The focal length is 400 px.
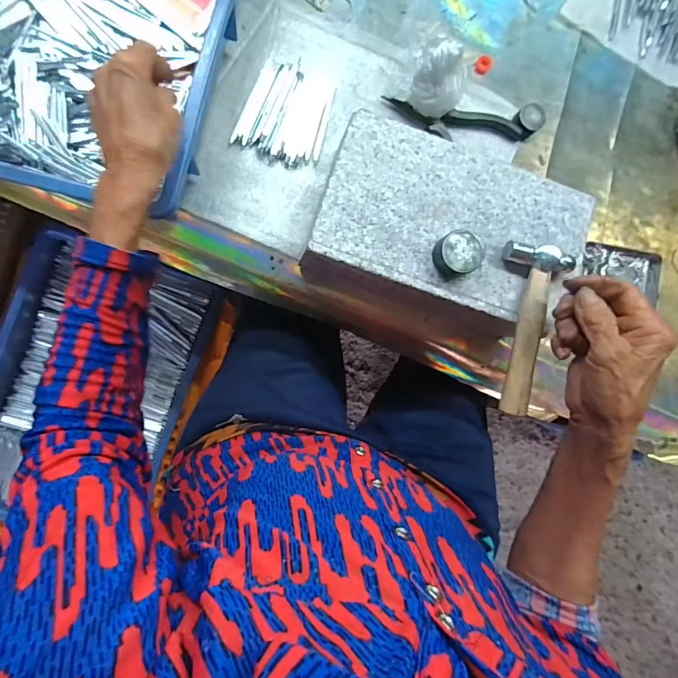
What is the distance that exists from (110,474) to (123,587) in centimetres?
7.9

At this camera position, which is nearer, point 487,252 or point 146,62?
point 146,62

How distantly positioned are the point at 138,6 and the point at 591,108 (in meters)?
0.523

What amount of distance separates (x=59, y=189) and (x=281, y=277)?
8.69 inches

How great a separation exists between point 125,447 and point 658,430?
0.563m

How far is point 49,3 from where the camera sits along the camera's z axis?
0.374 meters

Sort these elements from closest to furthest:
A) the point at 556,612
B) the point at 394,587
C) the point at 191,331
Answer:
the point at 394,587 → the point at 556,612 → the point at 191,331

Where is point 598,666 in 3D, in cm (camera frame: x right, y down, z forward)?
(18.2, 23.3, 30.7)

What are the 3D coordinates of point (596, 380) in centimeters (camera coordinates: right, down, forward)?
(18.3, 3.0, 30.7)

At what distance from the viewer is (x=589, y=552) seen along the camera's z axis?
33.7cm

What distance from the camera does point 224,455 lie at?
0.412 meters

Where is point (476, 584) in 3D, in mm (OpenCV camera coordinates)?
(88, 161, 274)

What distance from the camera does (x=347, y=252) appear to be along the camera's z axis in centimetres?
35.7

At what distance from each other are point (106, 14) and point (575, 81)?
0.533 meters

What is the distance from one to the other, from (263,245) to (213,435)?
21.6 cm

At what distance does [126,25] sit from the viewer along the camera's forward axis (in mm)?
392

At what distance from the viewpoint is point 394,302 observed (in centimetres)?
44.9

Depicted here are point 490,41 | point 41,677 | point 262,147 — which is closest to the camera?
point 41,677

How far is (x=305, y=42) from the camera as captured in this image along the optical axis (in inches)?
17.20

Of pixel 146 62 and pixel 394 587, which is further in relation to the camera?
pixel 146 62

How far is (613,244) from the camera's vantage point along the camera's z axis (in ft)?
1.627

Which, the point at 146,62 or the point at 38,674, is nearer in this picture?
the point at 38,674

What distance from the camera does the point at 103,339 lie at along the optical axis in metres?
0.267
